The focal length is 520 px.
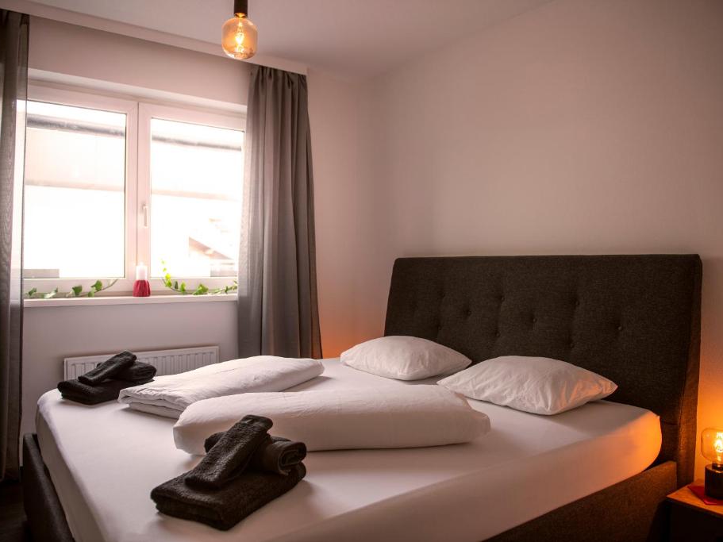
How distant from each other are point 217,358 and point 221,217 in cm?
94

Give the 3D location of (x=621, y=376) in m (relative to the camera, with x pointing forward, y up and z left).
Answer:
(2.05, -0.41, -1.01)

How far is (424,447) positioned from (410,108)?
7.94ft

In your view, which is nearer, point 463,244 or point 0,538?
point 0,538

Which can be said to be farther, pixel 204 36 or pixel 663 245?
pixel 204 36

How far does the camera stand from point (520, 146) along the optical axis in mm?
2674

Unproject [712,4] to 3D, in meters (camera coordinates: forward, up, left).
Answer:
(1.96, 1.00, -1.31)

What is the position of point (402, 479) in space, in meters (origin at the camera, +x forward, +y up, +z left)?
(1.31, -0.52, -0.10)

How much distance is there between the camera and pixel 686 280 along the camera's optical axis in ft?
6.29

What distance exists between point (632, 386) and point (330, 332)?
2.13 meters

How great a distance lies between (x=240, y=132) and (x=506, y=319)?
219 cm

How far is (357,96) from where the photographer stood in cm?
383

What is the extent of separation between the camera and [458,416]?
1.52 m

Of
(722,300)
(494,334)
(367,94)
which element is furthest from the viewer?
(367,94)

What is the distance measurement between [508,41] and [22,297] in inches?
110

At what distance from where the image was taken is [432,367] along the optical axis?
240 centimetres

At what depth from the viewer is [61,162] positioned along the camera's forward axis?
3.01m

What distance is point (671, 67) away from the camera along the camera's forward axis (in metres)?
2.08

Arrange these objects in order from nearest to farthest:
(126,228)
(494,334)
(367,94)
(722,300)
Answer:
(722,300)
(494,334)
(126,228)
(367,94)

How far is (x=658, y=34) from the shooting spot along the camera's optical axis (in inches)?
83.2

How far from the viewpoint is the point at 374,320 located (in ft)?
12.0

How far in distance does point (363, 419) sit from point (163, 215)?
7.69ft

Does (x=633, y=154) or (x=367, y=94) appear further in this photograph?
(x=367, y=94)
